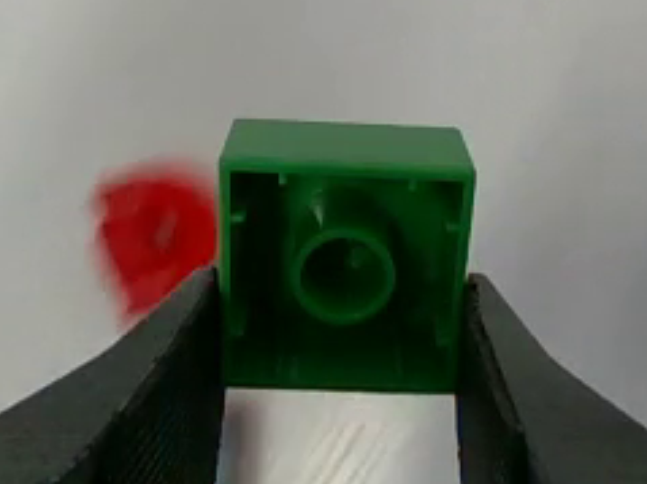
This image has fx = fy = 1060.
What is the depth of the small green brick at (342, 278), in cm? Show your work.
Real size ≈ 3.5 cm
Opposite edges: (339, 387), (348, 125)
Size in pixels = √((348 - 339)² + (387 - 125)²) = 262 px
Depth = focal length × real size / size in pixels = 1060 × 3.5 / 262 = 14.2 cm
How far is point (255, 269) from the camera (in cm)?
13.9
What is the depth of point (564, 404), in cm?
9.8
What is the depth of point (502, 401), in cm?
9.9
